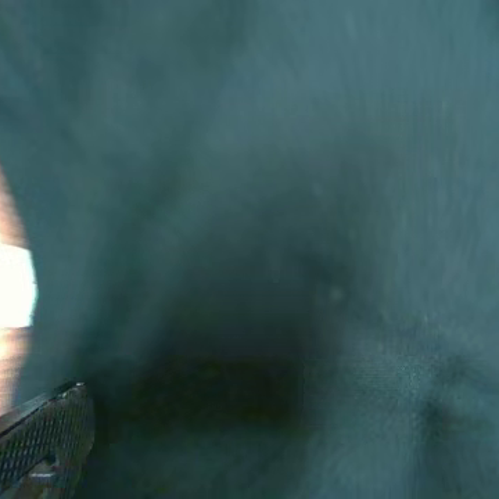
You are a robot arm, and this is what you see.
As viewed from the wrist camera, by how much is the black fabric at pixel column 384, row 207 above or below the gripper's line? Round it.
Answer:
Up: 0.02 m.
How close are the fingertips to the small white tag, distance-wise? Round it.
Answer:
0.11 m.
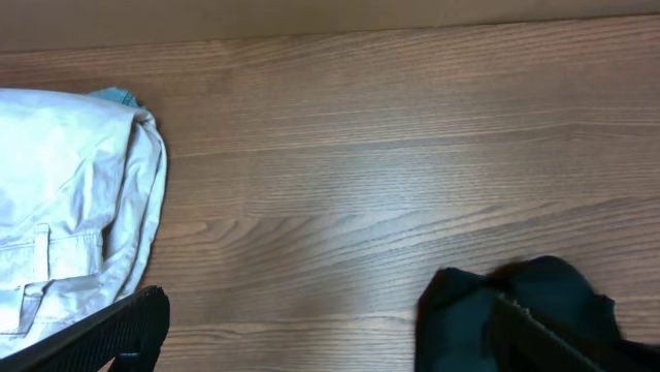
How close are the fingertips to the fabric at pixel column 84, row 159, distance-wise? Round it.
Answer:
0.37 m.
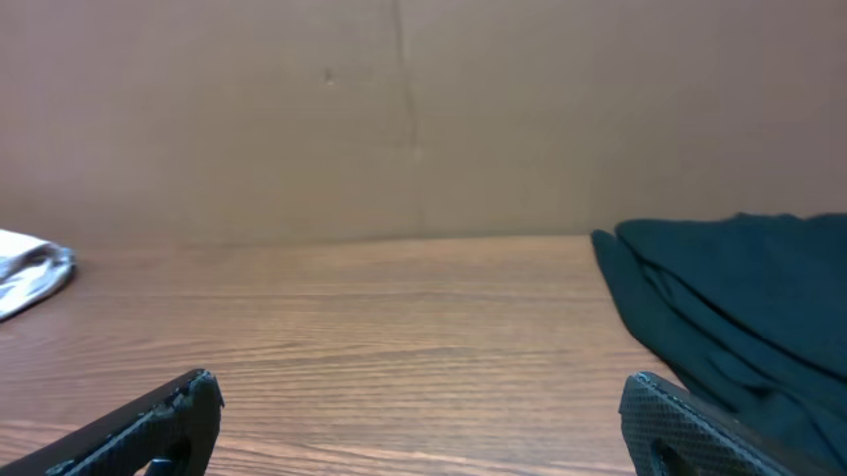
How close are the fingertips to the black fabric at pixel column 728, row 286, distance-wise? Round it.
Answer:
0.44 m.
